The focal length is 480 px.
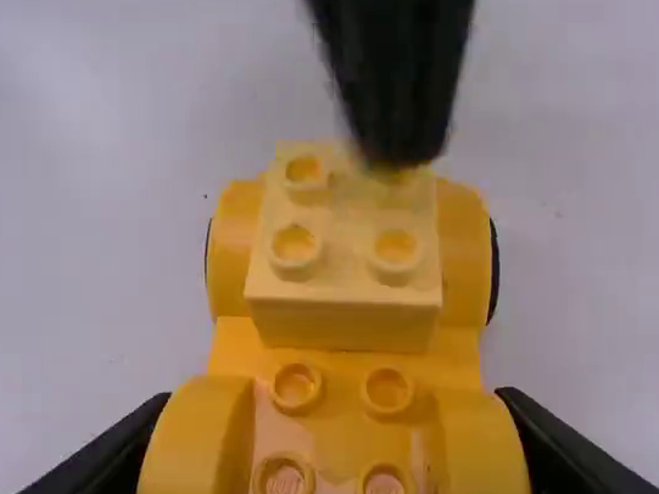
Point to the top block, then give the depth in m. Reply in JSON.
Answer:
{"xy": [345, 280], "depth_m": 0.079}

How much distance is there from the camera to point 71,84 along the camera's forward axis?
180 mm

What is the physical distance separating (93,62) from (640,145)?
0.658ft

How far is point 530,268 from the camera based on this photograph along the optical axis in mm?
124

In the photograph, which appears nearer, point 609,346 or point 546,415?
point 546,415

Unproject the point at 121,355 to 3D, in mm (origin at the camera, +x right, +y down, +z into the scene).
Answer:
(-50, 26, 114)

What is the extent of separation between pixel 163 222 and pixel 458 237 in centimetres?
8.5

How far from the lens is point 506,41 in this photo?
18.7 cm

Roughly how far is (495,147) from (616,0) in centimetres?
11.6

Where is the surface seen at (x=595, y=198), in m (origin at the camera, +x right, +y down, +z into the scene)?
(0.077, -0.014, 0.137)

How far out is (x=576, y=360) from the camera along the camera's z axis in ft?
0.356

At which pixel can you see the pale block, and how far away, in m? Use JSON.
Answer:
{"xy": [345, 306], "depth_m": 0.079}

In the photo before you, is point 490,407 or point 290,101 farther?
point 290,101

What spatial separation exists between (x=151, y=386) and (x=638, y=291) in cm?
12.1

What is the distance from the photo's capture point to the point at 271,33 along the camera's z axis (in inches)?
7.72

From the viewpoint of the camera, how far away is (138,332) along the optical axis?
0.117m

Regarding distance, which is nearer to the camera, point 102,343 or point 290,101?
point 102,343

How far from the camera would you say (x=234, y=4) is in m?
0.211

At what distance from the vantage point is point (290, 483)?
7.7cm
